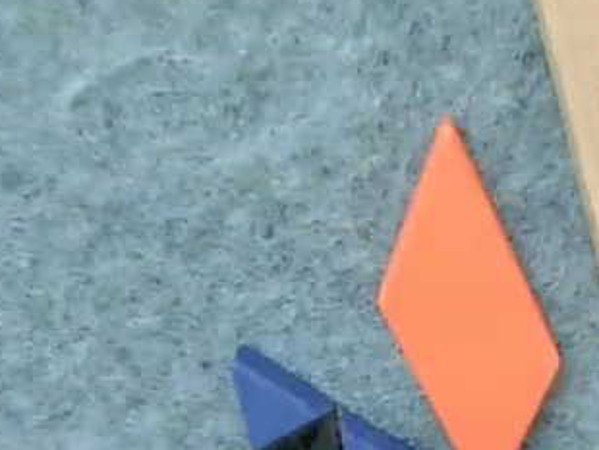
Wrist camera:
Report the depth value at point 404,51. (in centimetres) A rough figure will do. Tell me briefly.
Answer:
About 15 cm.
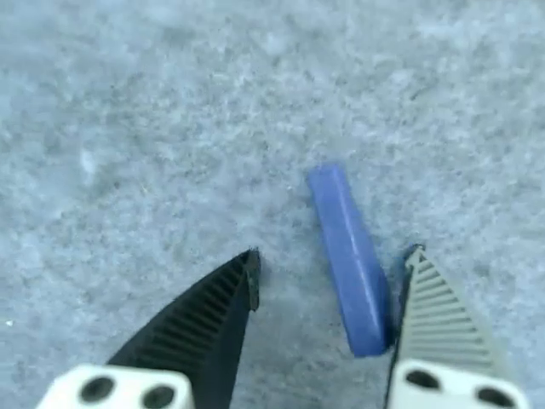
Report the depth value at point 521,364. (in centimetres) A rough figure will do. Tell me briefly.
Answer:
About 14 cm.
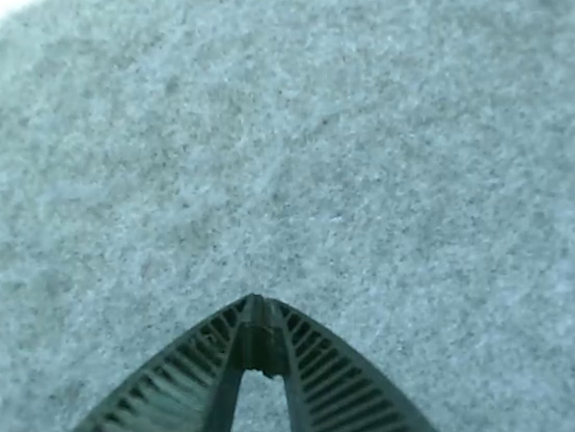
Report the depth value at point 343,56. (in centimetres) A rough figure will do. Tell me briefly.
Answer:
About 15 cm.
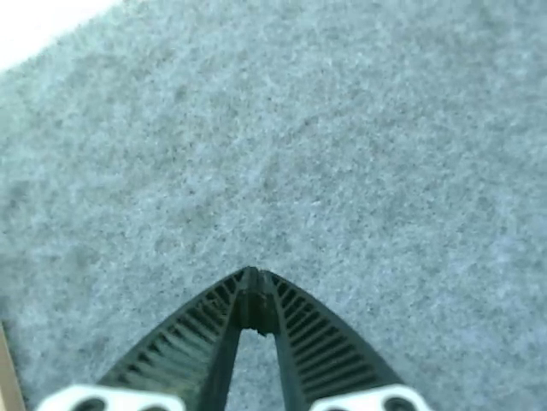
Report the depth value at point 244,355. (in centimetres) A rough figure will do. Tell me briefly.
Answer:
About 14 cm.
